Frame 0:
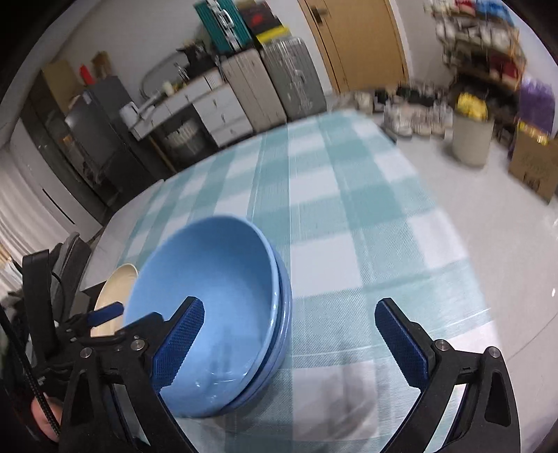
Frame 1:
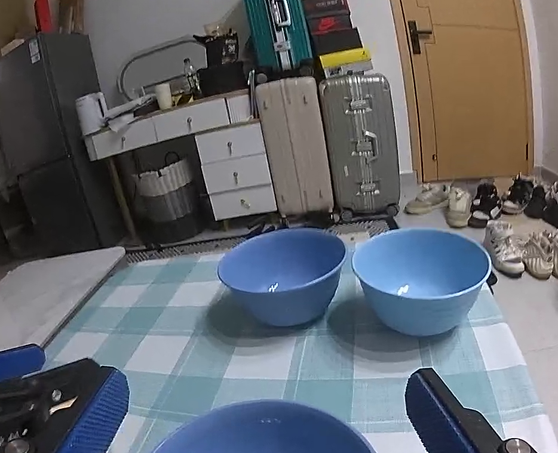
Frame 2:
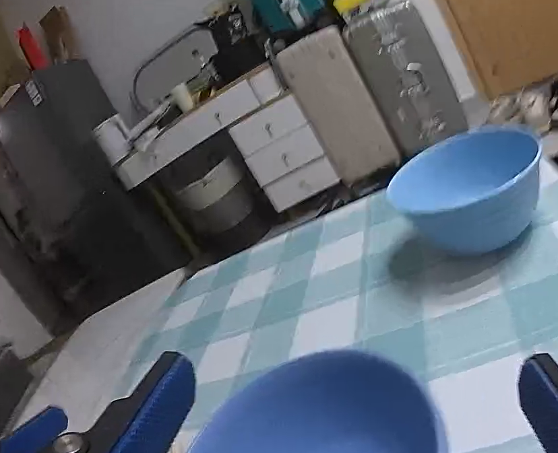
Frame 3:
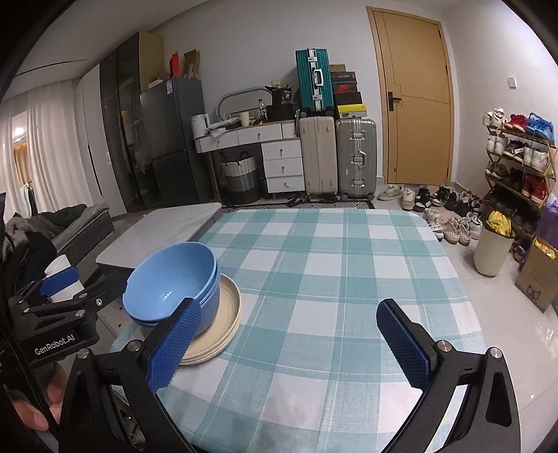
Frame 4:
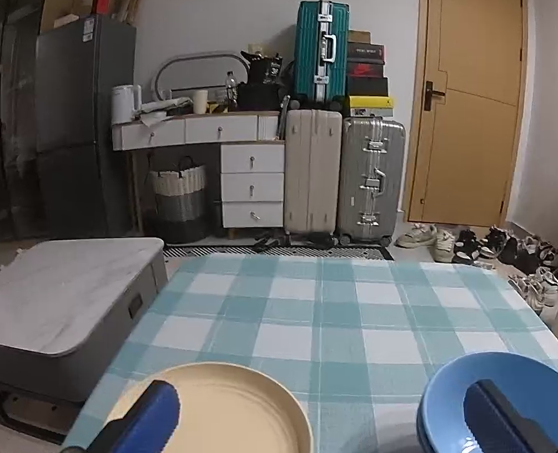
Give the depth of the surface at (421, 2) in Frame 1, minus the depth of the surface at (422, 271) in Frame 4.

1.179 m.

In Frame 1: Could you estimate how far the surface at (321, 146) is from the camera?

1.771 m.

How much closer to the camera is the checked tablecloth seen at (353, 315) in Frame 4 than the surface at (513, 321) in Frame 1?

0.459 m.

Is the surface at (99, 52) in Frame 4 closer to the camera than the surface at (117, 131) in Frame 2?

Yes.

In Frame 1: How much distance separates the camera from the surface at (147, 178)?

1.882 m.

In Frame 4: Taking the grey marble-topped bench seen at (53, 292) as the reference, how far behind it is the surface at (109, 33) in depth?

0.904 m.

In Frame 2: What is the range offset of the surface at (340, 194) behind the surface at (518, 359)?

1.695 m.

